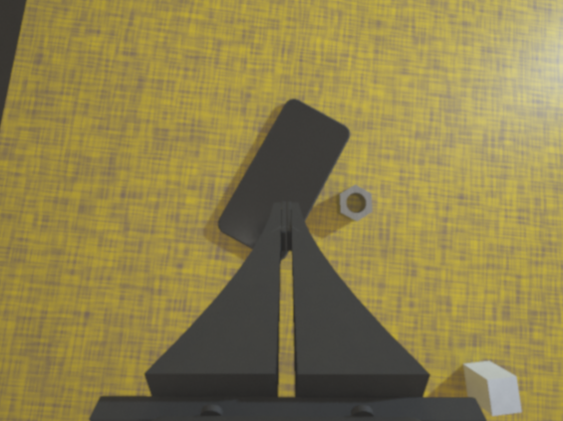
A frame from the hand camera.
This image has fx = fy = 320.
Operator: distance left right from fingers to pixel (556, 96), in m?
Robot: About 0.311m right, I think.
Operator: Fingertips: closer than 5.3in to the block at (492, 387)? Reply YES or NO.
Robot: NO
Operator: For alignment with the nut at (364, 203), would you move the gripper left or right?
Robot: Right, as far as I can tell.
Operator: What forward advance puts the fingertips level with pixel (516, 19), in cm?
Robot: About 27.9cm.
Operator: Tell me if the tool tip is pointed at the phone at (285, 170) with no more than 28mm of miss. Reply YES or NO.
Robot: NO
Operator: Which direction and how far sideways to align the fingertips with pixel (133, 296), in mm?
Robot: About 149mm left.
